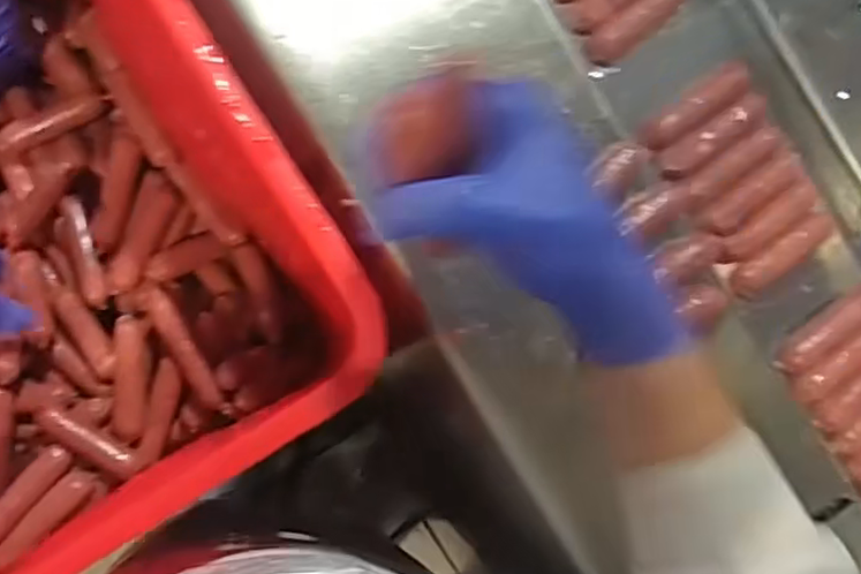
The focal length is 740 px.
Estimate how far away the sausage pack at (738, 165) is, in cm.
49.2
